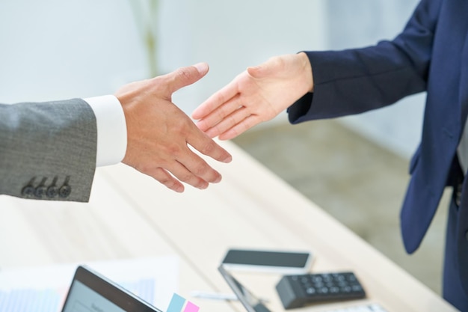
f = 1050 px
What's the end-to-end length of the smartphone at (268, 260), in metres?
0.135
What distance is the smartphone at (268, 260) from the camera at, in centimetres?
159.1
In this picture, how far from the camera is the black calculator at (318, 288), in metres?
1.498
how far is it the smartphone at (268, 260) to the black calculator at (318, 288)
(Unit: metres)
0.119
